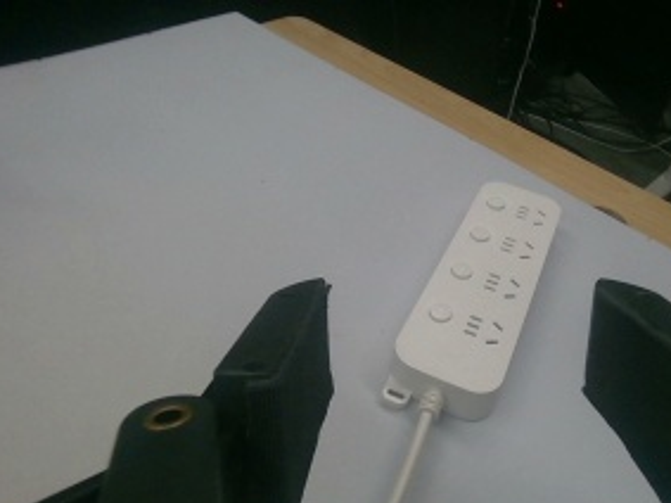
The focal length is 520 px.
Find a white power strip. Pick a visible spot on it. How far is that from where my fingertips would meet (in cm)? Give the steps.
Where the fingertips would meet: at (443, 314), depth ≈ 11.2 cm
White power strip: at (456, 340), depth ≈ 30.8 cm
Ahead = object depth − fingertip depth = 30.8 − 11.2 = 19.6 cm
Right of the fingertips ≈ 2.3 cm
Down from the fingertips ≈ 2.7 cm
Total distance = √(ahead² + right² + down²) = √(19.6² + 2.3² + 2.7²) = 19.9 cm
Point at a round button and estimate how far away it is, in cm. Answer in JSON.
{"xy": [439, 312], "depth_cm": 32.0}
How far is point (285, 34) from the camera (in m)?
0.685
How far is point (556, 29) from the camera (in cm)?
182.4
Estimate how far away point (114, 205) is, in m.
0.408
